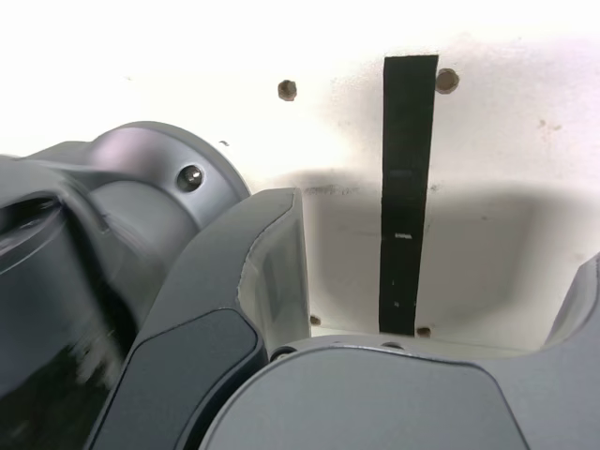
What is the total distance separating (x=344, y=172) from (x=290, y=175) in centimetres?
2.6

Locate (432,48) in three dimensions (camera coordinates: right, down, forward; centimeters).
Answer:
(5.1, -6.6, 13.6)

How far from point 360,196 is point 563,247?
9.3 cm

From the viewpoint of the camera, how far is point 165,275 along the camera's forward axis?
151 mm

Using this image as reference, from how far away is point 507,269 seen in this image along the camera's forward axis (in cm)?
17.5

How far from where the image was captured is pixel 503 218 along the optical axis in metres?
0.163

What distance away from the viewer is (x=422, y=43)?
0.136 metres

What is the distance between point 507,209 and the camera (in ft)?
0.526

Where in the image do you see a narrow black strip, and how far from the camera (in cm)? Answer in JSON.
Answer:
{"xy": [405, 187], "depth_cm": 16.6}

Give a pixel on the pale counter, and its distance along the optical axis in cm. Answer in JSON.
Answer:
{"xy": [226, 56], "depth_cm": 15.6}

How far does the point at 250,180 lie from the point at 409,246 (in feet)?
0.280

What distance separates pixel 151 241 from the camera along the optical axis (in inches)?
5.88

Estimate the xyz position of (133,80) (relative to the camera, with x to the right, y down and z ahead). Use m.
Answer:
(-0.077, -0.068, 0.171)

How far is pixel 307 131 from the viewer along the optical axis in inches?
6.46

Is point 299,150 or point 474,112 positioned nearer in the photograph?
point 474,112

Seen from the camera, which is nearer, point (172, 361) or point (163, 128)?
point (172, 361)

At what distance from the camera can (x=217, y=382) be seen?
6.2 cm

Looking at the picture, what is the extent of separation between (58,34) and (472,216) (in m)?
0.208

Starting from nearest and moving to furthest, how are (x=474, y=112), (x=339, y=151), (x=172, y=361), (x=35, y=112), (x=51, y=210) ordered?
(x=172, y=361) → (x=51, y=210) → (x=474, y=112) → (x=339, y=151) → (x=35, y=112)
